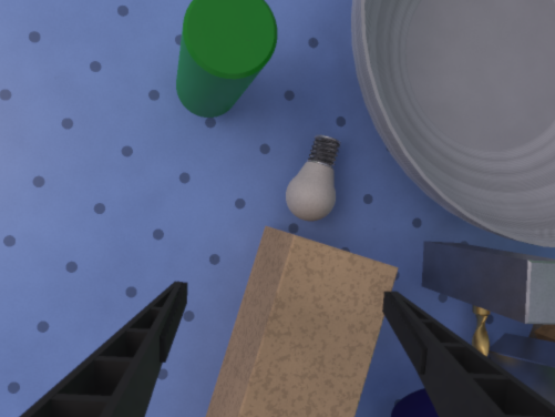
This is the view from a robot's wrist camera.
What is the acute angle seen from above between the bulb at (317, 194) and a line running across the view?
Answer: approximately 72 deg
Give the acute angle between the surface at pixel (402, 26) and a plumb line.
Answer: approximately 63 deg
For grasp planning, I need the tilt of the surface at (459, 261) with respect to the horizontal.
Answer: approximately 90 deg
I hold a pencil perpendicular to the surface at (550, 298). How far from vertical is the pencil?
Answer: approximately 0 deg
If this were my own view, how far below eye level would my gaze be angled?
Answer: approximately 77 deg
